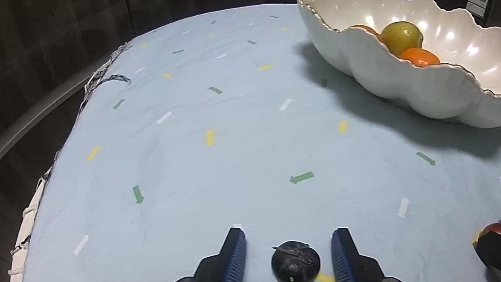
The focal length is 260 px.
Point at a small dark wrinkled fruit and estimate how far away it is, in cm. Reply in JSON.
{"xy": [294, 262], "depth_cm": 10.8}
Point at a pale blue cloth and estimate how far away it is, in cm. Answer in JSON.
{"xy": [218, 160], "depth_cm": 15.9}
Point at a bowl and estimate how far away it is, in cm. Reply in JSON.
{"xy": [487, 83], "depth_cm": 22.8}
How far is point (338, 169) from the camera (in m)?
0.157
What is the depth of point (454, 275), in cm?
10.9
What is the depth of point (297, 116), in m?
0.190
